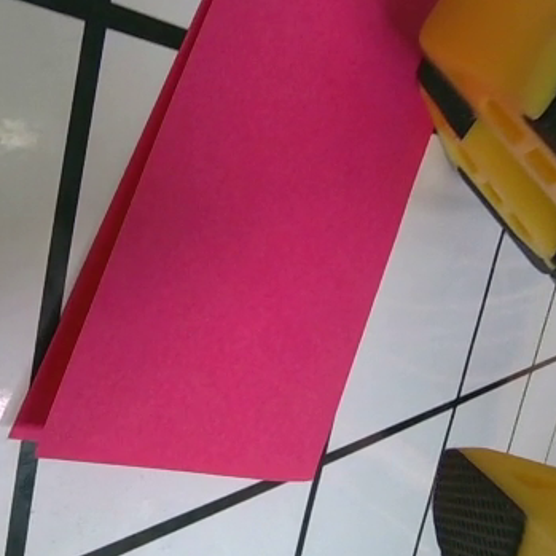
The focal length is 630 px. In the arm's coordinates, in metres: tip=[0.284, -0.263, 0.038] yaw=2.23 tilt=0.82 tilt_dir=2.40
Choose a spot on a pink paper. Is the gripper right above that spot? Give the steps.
Pink paper: pixel (203, 352)
Where the gripper would land: (90, 400)
Gap right in the image: about 0.028 m
Gap up in the image: about -0.001 m
Image right, in the arm's axes = (cos(yaw), sin(yaw)) = (cos(2.23), sin(2.23)) = (-0.612, 0.790)
Image up, in the arm's axes = (-sin(yaw), cos(yaw)) = (-0.790, -0.612)
Move = gap right * image right + gap up * image up = 0.028 * (-0.612, 0.790) + (-0.001) * (-0.790, -0.612) = (-0.016, 0.023) m
Target = tip + move = (0.284, -0.263) + (-0.016, 0.023) = (0.268, -0.240) m
Distance to move = sqrt((-0.016)^2 + 0.023^2) = 0.028 m
Lined up (within 0.02 m)? 0.028 >= 0.02, so no
